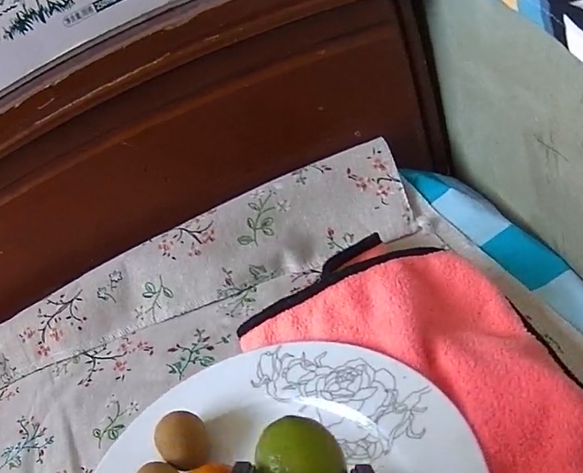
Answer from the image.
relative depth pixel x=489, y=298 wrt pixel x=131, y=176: -0.113 metres
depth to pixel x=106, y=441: 0.303 metres
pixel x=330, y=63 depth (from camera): 0.391 metres
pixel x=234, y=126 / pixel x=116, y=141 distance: 0.084 metres
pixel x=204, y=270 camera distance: 0.387 metres
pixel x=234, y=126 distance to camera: 0.396 metres
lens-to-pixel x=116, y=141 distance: 0.380 metres
